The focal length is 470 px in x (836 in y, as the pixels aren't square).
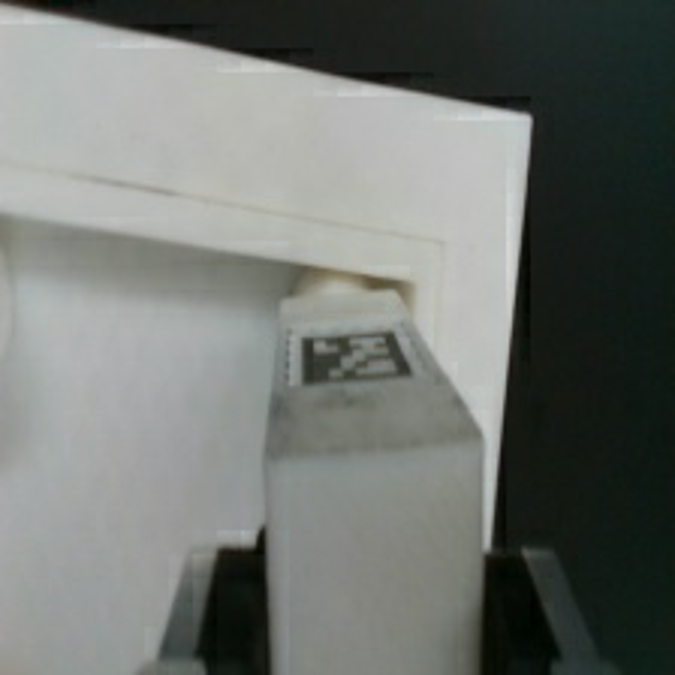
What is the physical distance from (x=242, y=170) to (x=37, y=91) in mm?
50

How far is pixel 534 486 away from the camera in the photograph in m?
0.17

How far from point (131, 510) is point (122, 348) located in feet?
0.10

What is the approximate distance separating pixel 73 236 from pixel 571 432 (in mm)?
167

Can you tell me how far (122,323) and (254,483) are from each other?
5.1cm

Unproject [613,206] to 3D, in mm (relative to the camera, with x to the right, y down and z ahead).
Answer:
(89, -23, 157)

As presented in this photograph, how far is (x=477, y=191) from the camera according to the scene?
0.410ft

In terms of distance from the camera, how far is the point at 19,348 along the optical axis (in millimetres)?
149

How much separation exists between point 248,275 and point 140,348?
0.04 meters

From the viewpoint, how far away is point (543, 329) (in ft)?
0.53

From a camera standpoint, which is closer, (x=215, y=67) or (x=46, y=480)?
(x=215, y=67)

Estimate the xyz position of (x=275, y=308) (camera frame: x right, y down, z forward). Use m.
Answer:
(-0.021, -0.004, 0.153)

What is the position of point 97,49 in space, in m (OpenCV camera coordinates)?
(-0.059, -0.038, 0.115)

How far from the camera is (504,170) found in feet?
0.41

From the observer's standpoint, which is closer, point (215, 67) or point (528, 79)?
point (215, 67)

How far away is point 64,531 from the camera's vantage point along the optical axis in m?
0.16

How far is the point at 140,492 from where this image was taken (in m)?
0.16

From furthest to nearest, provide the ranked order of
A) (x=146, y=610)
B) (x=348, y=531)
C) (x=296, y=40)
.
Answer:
(x=146, y=610) > (x=296, y=40) > (x=348, y=531)

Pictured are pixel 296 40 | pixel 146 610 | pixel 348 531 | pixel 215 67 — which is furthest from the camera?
pixel 146 610

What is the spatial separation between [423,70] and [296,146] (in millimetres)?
49

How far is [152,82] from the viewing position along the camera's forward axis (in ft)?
0.38

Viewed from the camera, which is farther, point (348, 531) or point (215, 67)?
point (215, 67)

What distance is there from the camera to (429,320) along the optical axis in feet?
0.42
